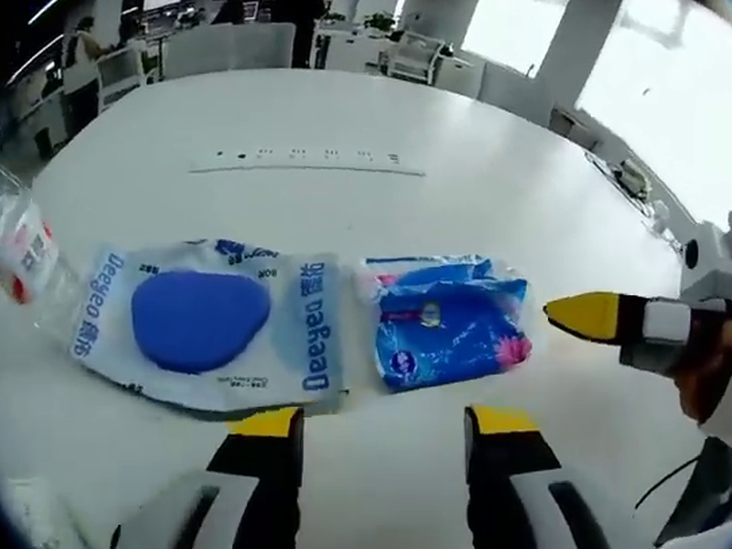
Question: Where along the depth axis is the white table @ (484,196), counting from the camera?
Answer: approximately 34.8 centimeters

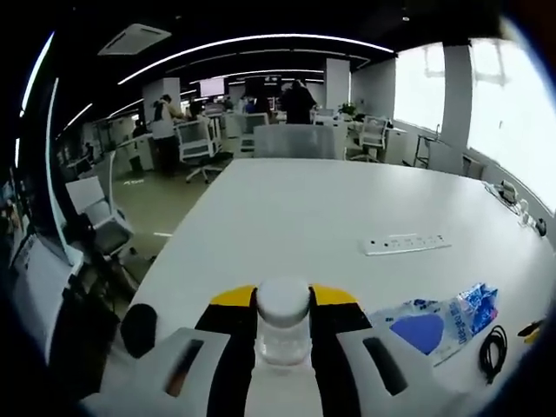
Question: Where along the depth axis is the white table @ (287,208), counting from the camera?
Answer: approximately 48.8 centimeters

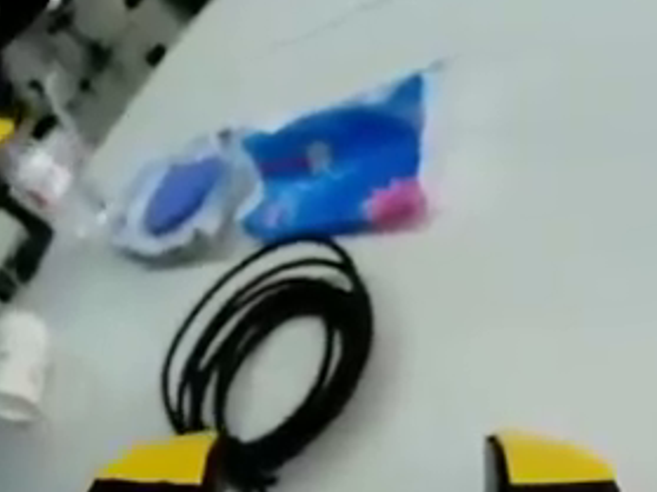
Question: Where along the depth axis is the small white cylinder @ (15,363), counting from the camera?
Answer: approximately 36.3 centimeters

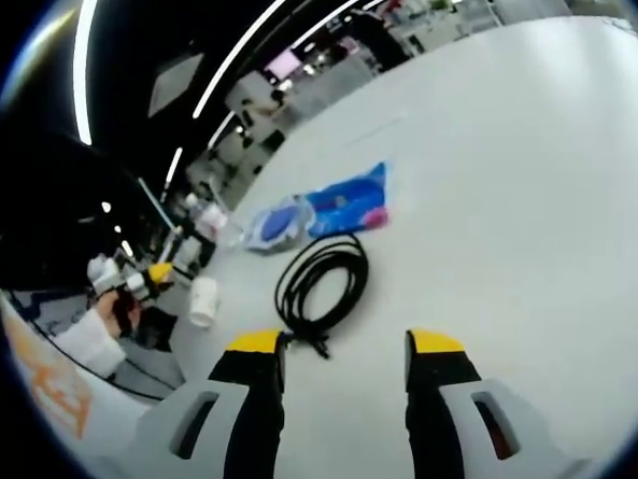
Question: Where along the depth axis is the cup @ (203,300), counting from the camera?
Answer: approximately 38.9 centimeters

